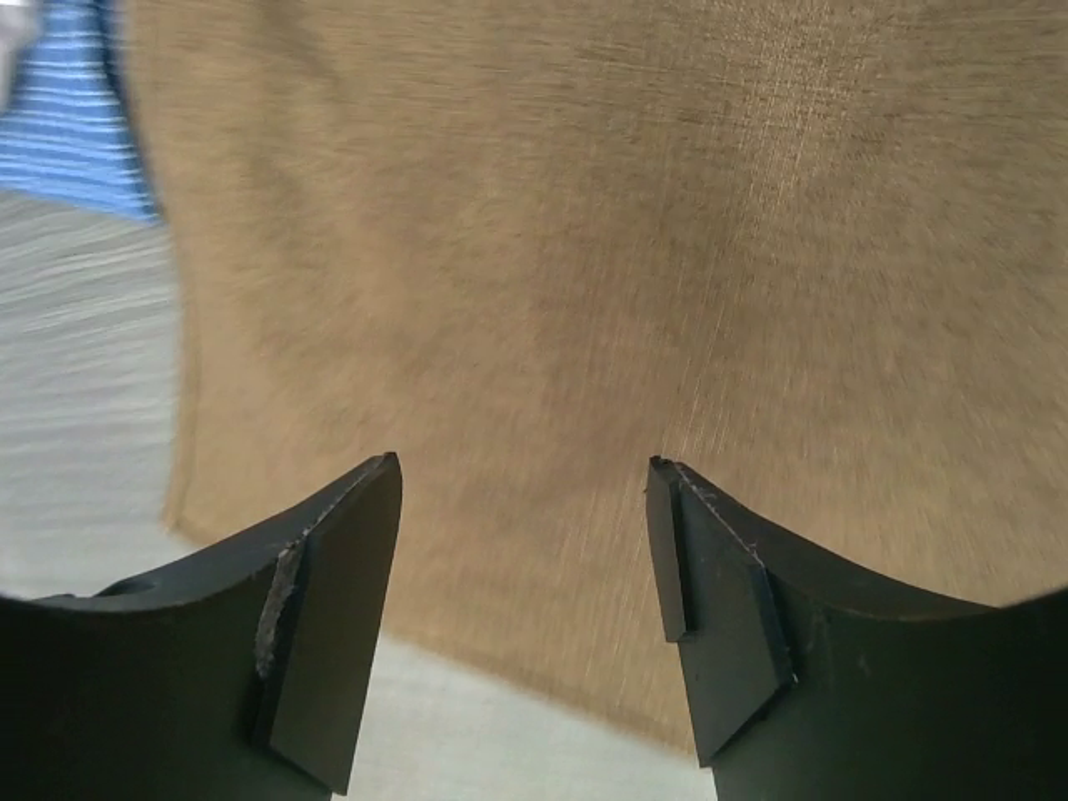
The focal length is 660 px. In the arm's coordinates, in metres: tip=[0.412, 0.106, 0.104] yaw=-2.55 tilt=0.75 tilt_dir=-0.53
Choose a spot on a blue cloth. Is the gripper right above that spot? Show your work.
Blue cloth: pixel (69, 149)
Where the gripper would land: (617, 408)
Gap right in the picture ≈ -0.214 m
Gap up in the picture ≈ 0.091 m
Picture right, in the arm's axes = (cos(yaw), sin(yaw)) = (cos(-2.55), sin(-2.55)) = (-0.830, -0.558)
Picture up, in the arm's axes = (-sin(yaw), cos(yaw)) = (0.558, -0.830)
Move = gap right × picture right + gap up × picture up = -0.214 × (-0.830, -0.558) + 0.091 × (0.558, -0.830) = (0.228, 0.044) m
New position = tip + move = (0.412, 0.106) + (0.228, 0.044) = (0.640, 0.150) m
Distance to move = √(0.228² + 0.044²) = 0.232 m
Lined up (within 0.02 m)? 0.232 ≥ 0.02, so no
